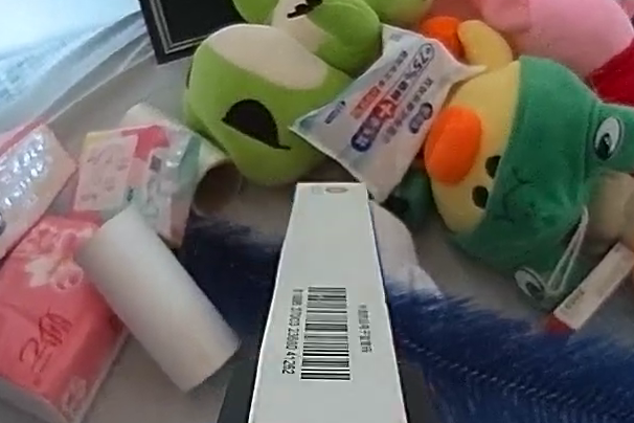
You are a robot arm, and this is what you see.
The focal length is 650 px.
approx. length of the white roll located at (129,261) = 0.099 meters.
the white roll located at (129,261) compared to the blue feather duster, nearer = The blue feather duster.
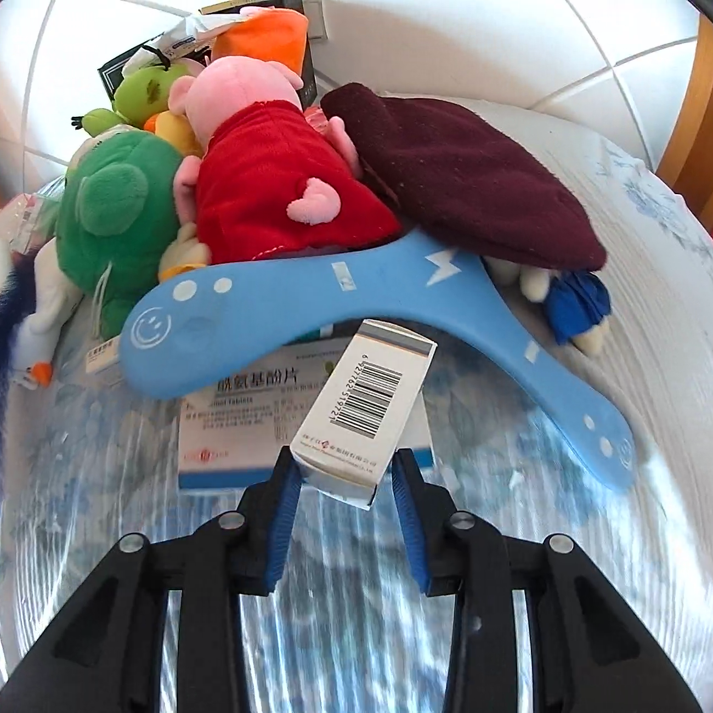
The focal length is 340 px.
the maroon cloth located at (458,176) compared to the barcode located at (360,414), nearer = The barcode.
